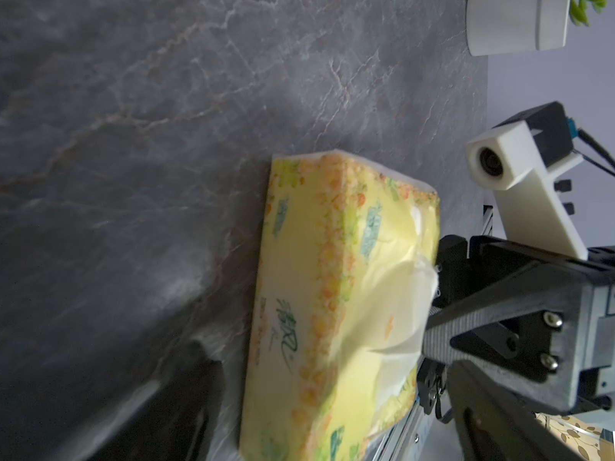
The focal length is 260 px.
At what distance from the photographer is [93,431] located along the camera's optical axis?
0.082m

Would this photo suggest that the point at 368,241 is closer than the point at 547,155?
Yes

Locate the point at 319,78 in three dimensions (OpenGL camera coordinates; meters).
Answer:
(0.006, 0.070, -0.126)

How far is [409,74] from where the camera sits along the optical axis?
189 mm

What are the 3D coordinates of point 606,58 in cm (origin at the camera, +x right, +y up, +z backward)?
(41.9, 22.7, -32.0)

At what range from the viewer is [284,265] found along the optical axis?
0.322ft

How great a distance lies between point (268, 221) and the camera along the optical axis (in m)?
0.107

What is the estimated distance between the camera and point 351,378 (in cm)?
8.9

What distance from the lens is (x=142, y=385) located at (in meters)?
0.089

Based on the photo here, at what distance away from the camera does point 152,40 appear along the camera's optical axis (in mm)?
80

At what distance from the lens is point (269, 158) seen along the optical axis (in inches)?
4.41

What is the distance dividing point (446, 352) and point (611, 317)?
2.71 inches

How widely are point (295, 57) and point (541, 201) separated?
141 millimetres

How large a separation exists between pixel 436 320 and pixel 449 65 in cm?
24.4

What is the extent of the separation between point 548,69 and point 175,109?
0.530 m

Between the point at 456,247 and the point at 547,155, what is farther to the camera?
the point at 456,247

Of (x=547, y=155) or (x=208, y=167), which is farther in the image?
(x=547, y=155)

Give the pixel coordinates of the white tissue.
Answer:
(398, 304)
